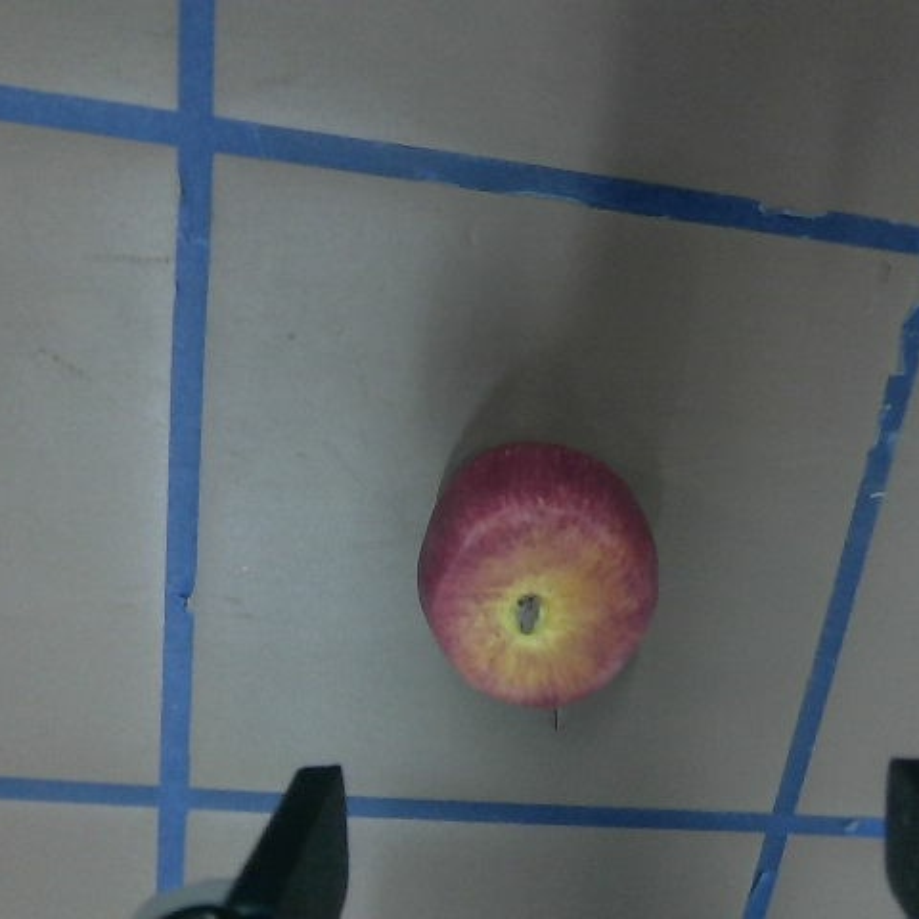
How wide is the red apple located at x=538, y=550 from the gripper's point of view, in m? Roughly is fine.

0.07 metres, roughly.

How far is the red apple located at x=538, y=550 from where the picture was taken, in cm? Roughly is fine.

25 centimetres from the camera.

